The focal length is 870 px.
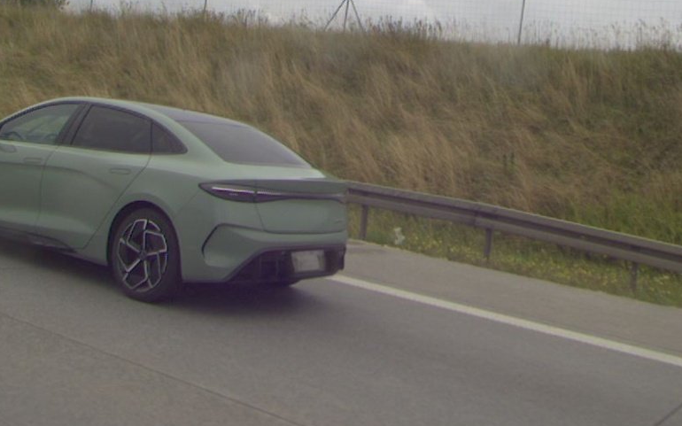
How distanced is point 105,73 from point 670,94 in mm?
15078

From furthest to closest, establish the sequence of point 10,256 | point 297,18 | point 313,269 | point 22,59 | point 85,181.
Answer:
point 22,59 > point 297,18 > point 10,256 > point 85,181 > point 313,269

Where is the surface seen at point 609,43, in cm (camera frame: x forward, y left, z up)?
(1838, -580, 349)

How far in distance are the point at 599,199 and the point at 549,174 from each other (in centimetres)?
113

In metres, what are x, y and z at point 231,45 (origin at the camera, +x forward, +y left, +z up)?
(23.78, 2.99, 4.42)

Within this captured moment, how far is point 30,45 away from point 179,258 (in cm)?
2314

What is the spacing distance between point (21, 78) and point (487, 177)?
51.5 ft

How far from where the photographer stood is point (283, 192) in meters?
6.08

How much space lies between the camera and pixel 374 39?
21.8m

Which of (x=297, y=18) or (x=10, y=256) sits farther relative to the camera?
(x=297, y=18)

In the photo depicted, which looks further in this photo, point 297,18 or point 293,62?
point 297,18

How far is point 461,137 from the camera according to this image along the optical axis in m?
17.5

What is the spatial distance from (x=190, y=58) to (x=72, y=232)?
672 inches

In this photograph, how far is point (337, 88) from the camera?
20.5m

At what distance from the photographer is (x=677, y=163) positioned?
1528 cm

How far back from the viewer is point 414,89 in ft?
63.5

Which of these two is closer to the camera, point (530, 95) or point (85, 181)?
point (85, 181)

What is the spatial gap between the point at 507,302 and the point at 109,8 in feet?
73.4

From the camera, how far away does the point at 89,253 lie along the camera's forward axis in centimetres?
712

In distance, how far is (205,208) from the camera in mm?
6394

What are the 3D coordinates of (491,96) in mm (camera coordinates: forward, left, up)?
(18737, -3275, 2442)

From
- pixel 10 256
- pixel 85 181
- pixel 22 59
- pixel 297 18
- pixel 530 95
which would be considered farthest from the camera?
pixel 22 59

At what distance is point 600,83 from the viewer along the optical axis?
18.0 metres
